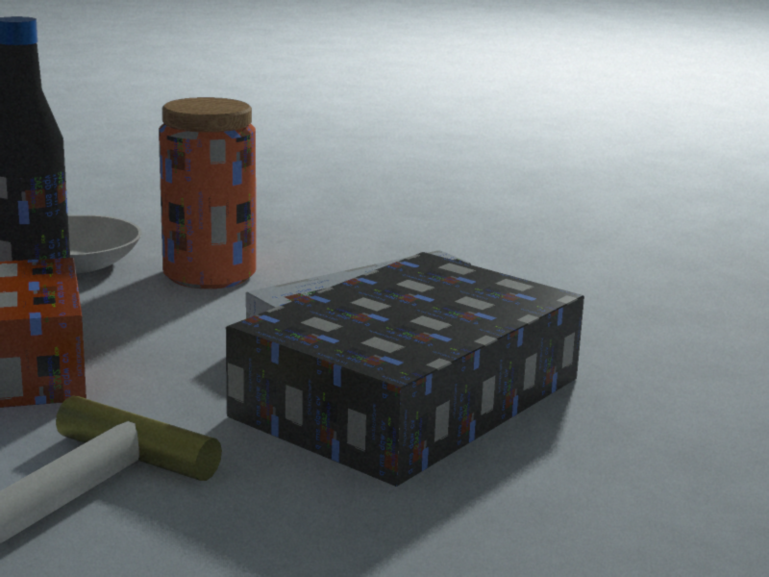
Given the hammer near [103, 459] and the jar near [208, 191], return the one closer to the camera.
The hammer.

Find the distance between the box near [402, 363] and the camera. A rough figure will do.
Approx. 76 cm.

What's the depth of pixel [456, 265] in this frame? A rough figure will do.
Approx. 94 cm.

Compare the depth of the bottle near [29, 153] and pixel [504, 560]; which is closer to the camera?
Pixel [504, 560].

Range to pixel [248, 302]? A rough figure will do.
Approx. 94 cm.

